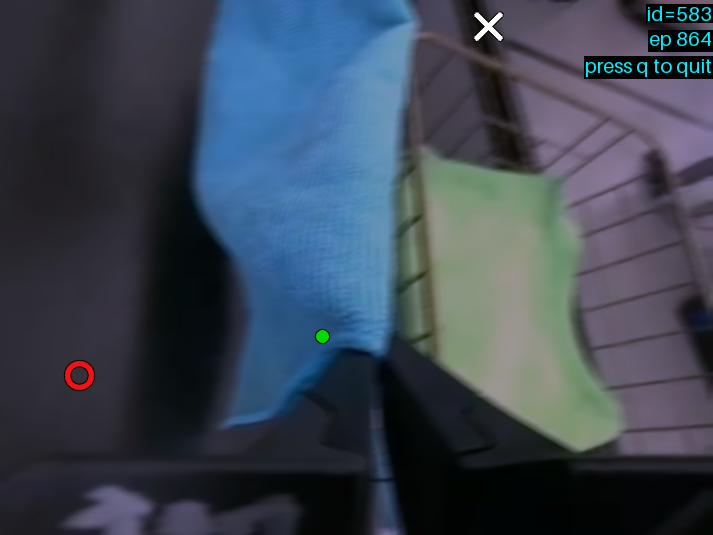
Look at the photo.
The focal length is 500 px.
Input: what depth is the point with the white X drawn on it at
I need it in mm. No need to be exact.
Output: 517 millimetres.
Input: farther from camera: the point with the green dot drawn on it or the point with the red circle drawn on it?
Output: The point with the red circle drawn on it.
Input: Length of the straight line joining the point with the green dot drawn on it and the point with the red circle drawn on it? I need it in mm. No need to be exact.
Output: 180 millimetres.
